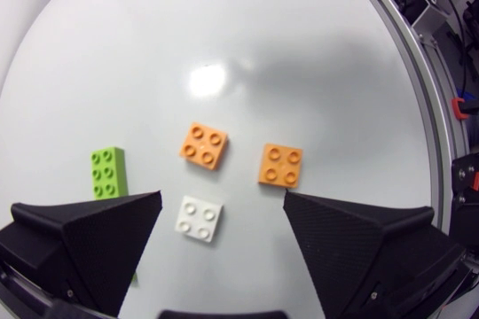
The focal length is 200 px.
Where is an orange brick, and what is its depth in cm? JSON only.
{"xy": [280, 165], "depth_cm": 15.3}
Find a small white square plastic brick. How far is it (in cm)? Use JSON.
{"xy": [198, 217], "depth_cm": 15.2}
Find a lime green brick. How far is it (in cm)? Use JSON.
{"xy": [107, 158], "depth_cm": 16.9}
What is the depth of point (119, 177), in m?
0.173
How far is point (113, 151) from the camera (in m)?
0.174
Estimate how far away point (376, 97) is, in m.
0.170
